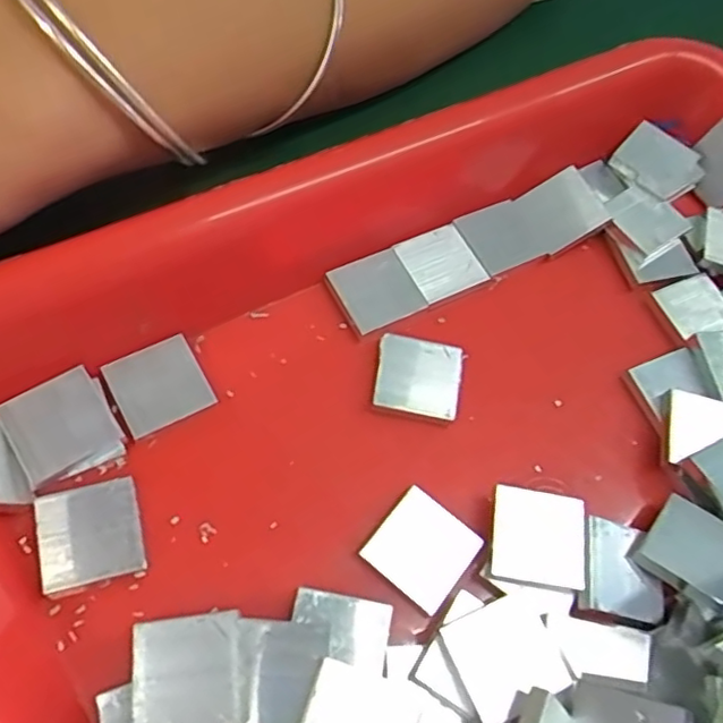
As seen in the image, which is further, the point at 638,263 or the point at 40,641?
the point at 638,263

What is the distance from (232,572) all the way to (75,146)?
9.6cm

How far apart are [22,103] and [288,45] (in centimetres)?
7.0

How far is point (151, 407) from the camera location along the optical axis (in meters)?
0.155

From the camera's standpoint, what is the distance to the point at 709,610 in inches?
5.83

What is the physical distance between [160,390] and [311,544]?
0.050m

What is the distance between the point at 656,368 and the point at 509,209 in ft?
0.194

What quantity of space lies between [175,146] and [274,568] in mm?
96

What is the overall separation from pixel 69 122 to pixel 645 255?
5.76 inches

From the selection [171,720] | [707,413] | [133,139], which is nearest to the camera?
[171,720]

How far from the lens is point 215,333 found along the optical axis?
0.168 m

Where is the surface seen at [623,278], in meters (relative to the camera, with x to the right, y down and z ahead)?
(0.074, -0.023, 0.190)

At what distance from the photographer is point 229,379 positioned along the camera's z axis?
16.3cm

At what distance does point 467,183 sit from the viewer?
0.200 metres

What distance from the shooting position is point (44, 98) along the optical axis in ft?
0.442

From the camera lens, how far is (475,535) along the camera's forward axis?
0.493ft

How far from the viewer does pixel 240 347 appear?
0.549 ft

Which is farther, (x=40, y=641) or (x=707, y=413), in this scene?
(x=707, y=413)

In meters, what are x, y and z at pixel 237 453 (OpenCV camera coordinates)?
(-0.029, 0.021, 0.157)

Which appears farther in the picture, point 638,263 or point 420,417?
point 638,263

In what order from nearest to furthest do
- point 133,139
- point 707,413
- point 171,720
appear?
point 171,720 → point 133,139 → point 707,413

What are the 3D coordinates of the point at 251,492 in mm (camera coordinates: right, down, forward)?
(-25, 30, 153)

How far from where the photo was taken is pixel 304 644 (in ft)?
0.434
